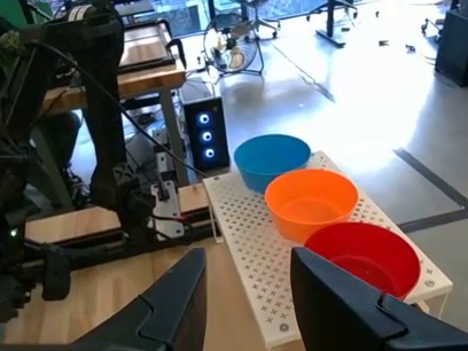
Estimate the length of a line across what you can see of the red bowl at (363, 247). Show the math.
Real size ≈ 10.8 cm
Edges: (326, 227), (418, 279)
Apparent size = sqrt((418 - 326)^2 + (279 - 227)^2) = 106 px
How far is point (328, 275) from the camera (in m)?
0.086
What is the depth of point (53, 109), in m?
1.520
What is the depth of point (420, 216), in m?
1.891
